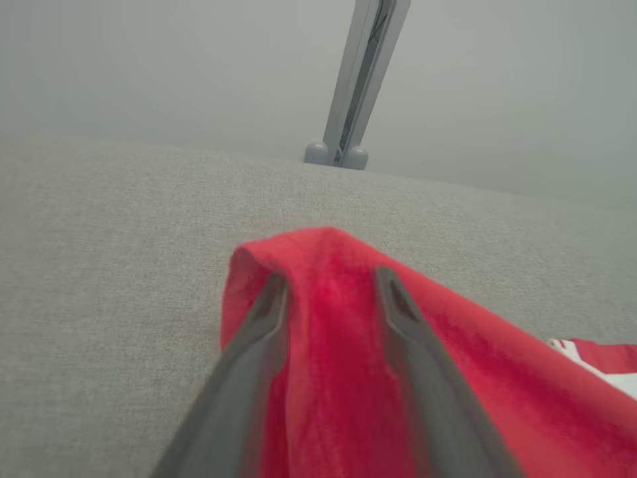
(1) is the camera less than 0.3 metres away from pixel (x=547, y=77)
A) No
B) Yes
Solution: A) No
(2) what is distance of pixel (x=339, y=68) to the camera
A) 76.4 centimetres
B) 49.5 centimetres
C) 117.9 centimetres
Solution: B) 49.5 centimetres
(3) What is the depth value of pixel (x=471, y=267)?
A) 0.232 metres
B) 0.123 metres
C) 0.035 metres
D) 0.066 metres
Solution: A) 0.232 metres
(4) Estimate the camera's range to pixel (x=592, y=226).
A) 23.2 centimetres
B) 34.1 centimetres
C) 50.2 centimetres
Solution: B) 34.1 centimetres
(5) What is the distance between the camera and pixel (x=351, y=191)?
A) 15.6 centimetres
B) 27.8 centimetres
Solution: B) 27.8 centimetres
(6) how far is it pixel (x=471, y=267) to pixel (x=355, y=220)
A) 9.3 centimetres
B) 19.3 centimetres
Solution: A) 9.3 centimetres
